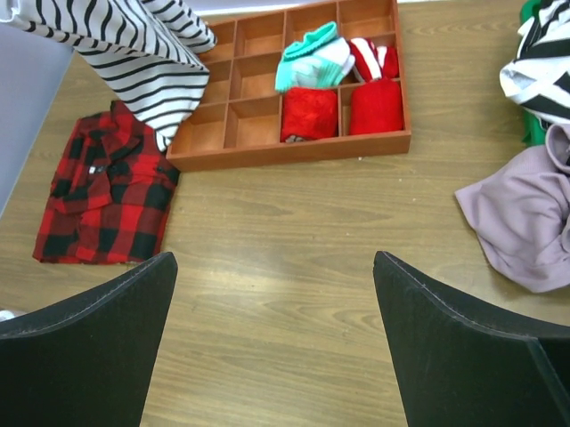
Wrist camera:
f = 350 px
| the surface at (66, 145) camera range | 64.6 cm. |
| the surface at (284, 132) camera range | 46.9 cm. |
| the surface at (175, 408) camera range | 44.3 cm. |
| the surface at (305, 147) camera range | 47.8 cm. |
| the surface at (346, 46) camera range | 47.3 cm. |
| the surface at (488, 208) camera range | 40.7 cm. |
